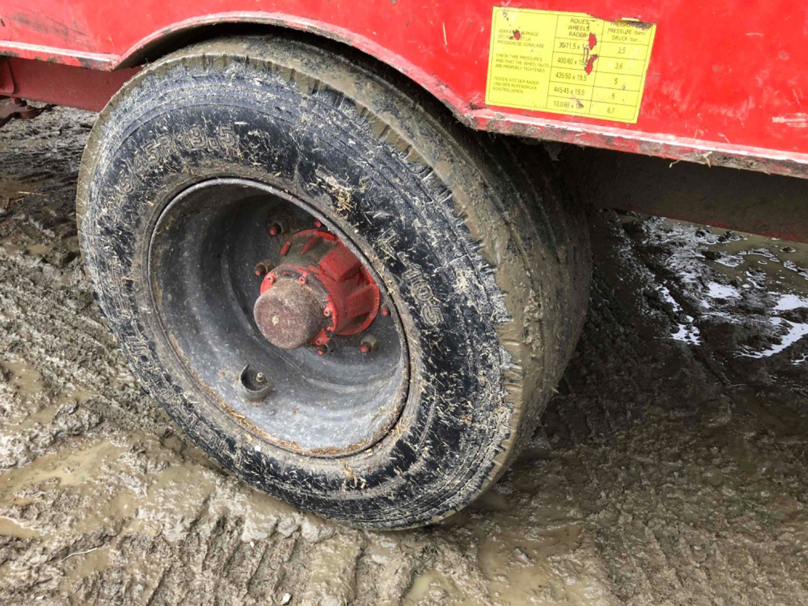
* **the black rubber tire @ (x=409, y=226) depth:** 117.0 centimeters.
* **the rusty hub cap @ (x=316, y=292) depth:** 145.7 centimeters.
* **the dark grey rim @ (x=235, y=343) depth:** 159.7 centimeters.
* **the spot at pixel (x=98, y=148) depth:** 137.8 centimeters.
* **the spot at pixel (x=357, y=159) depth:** 116.4 centimeters.
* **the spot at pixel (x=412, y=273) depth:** 119.6 centimeters.
